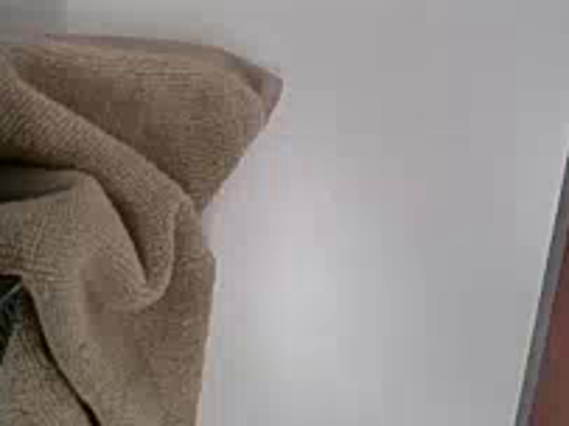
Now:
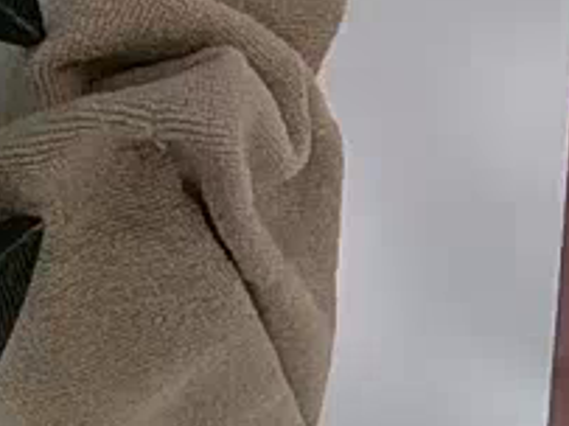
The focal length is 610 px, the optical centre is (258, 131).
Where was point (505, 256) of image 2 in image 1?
[446, 402]
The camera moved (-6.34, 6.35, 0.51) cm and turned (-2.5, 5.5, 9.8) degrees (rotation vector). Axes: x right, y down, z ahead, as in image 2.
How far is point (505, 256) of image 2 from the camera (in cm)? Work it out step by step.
Same point in image 1: (446, 402)
Lens distortion: small
Corrected for the turn = (446, 402) rotated by (2.5, -5.5, -9.8) degrees = (420, 335)
Parallax in x = 420 - 505 = -85 px
Pixels from centre = 420 - 258 = 162 px
Depth = (focal length * move right - pixels from centre * move ahead) / parallax = (610 * (-6.34) - 162 * 0.51) / (-85) = (-3867.4 - 82.62) / (-85) = -3950.02 / (-85) = 46.5 cm
